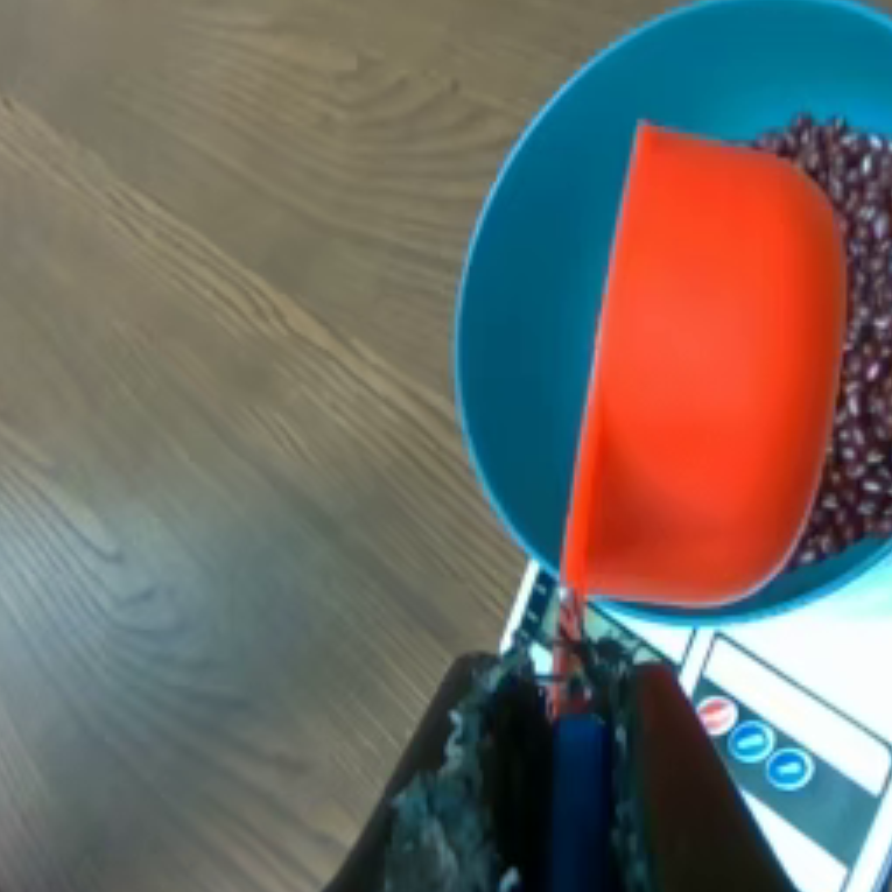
how wide is the orange scoop, more than 0.71 inches?
Answer: yes
Quick question, how long is the orange scoop?
Answer: 2.2 inches
depth of the orange scoop
Answer: 4.9 inches
